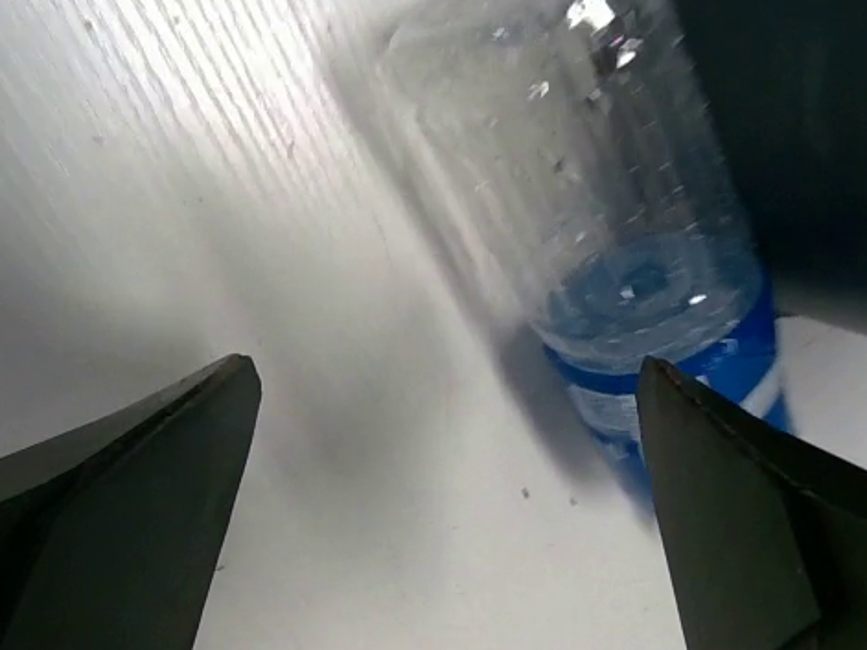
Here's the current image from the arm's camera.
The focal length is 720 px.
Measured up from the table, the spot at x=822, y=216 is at 7 cm.
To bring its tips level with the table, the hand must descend 5 cm.
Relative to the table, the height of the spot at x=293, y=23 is 0 cm.
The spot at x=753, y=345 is 7 cm above the table.
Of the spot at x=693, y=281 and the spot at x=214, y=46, the spot at x=693, y=281 is higher.
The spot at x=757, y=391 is 7 cm above the table.
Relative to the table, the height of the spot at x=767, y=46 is 6 cm.
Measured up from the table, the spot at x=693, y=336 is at 6 cm.
